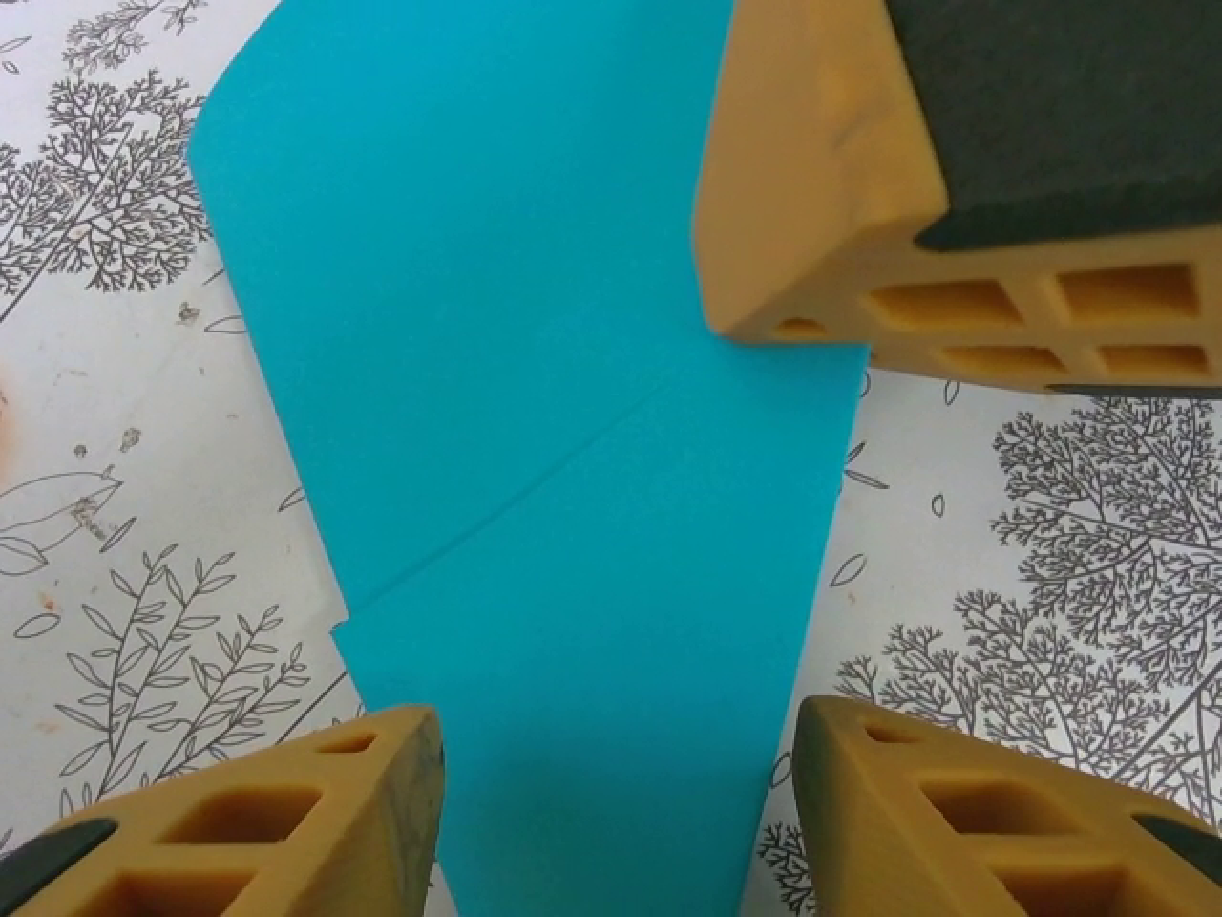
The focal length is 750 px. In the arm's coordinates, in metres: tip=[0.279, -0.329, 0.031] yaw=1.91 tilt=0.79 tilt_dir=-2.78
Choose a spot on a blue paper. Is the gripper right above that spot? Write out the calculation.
Blue paper: at (569, 491)
Going straight down, the gripper lands at: (621, 737)
Offset right in the picture ≈ -0.007 m
Offset up in the picture ≈ 0.036 m
Picture right, in the arm's axes = (cos(yaw), sin(yaw)) = (cos(1.91), sin(1.91)) = (-0.333, 0.943)
Picture up, in the arm's axes = (-sin(yaw), cos(yaw)) = (-0.943, -0.333)
Move = offset right × picture right + offset up × picture up = -0.007 × (-0.333, 0.943) + 0.036 × (-0.943, -0.333) = (-0.032, -0.019) m
New position = tip + move = (0.279, -0.329) + (-0.032, -0.019) = (0.247, -0.348) m
Length of the move = √((-0.032)² + (-0.019)²) = 0.037 m
Lined up (within 0.02 m)? 0.037 ≥ 0.02, so no
